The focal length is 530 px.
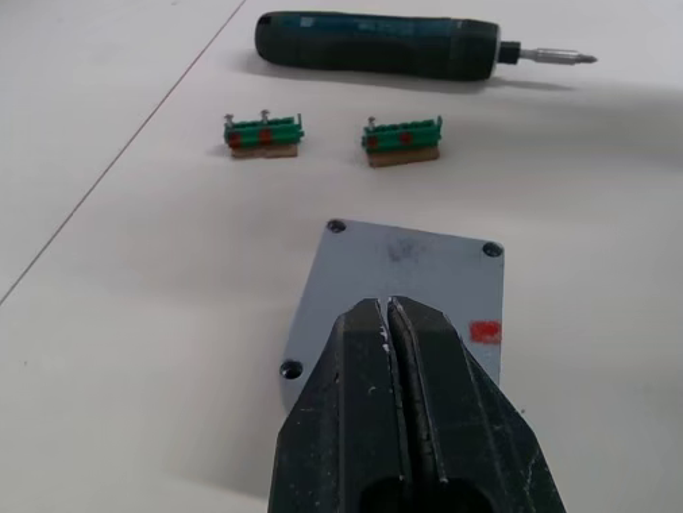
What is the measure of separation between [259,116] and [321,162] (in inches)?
2.57

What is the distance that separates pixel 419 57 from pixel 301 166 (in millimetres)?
121

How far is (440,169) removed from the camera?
0.326 m

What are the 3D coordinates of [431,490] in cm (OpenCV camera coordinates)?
(1.0, 2.6, 5.8)

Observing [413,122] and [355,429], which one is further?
[413,122]

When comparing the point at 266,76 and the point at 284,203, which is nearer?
the point at 284,203

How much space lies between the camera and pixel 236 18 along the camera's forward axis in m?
0.460

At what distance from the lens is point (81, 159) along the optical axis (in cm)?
33.8

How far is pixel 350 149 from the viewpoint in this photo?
339mm

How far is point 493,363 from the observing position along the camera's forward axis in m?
0.171

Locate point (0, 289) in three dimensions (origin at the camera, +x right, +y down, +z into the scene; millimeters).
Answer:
(-180, 17, 273)

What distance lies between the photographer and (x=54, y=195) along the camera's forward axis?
0.319 m

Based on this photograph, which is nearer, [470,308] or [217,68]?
[470,308]

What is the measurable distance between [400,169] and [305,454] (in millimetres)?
278

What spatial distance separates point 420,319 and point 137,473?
17.6cm

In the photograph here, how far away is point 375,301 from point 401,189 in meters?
0.233

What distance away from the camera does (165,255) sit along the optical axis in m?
0.283

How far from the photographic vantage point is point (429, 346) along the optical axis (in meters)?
0.073

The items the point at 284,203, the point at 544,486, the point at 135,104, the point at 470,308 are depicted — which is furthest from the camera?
the point at 135,104

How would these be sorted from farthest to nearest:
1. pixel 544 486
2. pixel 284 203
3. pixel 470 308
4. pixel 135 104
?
pixel 135 104
pixel 284 203
pixel 470 308
pixel 544 486

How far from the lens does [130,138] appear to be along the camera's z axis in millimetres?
351

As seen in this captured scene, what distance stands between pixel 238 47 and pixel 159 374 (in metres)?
0.287

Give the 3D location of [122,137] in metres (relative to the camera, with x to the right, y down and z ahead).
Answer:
(-0.146, -0.080, 0.352)
